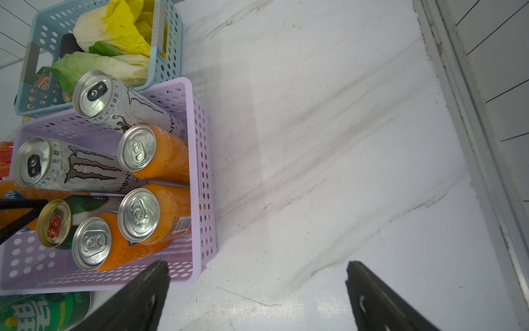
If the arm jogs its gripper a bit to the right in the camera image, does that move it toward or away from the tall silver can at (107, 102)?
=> away from
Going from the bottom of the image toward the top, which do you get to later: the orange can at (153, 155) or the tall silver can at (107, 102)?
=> the tall silver can
